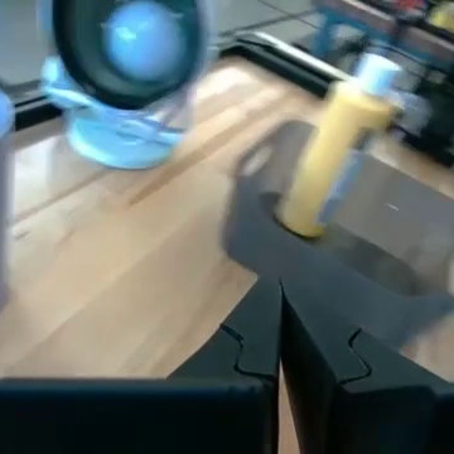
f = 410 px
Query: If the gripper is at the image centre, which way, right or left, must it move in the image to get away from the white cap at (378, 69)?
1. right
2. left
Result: 2
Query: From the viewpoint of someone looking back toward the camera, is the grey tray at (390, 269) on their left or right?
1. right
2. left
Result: 2
